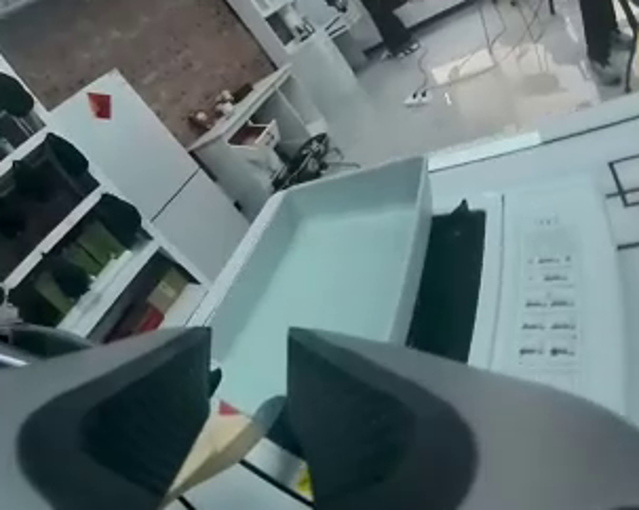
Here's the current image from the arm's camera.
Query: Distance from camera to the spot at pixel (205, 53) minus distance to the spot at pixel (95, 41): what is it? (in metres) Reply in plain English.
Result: Looks like 0.82 metres.
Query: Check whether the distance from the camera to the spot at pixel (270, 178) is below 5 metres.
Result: Yes
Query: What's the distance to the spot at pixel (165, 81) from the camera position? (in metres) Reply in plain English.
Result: 2.26 metres.
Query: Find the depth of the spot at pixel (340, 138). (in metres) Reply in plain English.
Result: It's 2.63 metres away.
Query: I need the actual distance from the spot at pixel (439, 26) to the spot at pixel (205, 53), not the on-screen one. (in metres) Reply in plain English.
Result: The distance is about 2.62 metres.
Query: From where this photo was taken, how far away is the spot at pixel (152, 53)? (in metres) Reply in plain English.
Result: It's roughly 2.14 metres from the lens.
